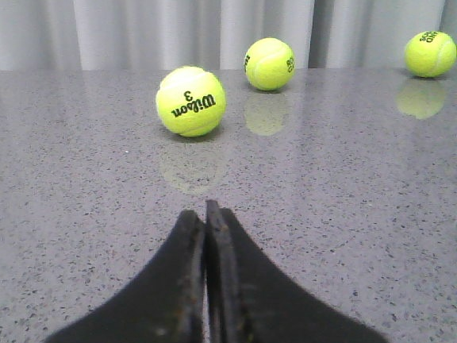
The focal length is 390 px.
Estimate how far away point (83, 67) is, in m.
0.659
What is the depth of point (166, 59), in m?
0.651
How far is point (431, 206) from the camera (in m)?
0.273
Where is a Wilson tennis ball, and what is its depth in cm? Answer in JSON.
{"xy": [269, 61], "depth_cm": 49.7}
